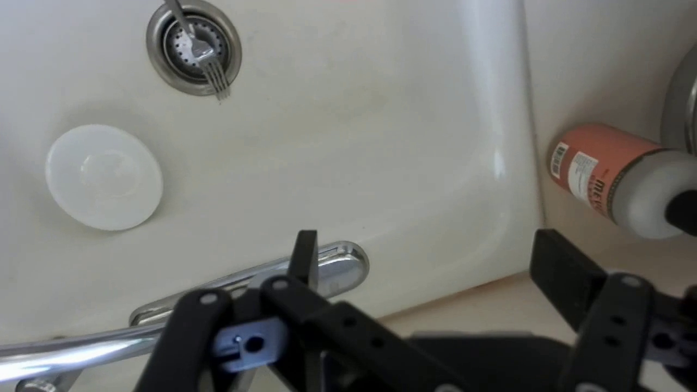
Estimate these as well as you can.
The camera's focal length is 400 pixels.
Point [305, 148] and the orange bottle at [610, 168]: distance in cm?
36.4 centimeters
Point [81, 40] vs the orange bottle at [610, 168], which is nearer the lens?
the orange bottle at [610, 168]
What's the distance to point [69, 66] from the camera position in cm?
49.3 centimeters
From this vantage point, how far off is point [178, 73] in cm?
51.4 centimeters
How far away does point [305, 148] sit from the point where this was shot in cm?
55.4 centimeters
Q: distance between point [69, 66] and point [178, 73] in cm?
12.6 centimeters
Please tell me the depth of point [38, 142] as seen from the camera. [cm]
50.9 centimeters
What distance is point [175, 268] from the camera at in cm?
54.3 centimeters
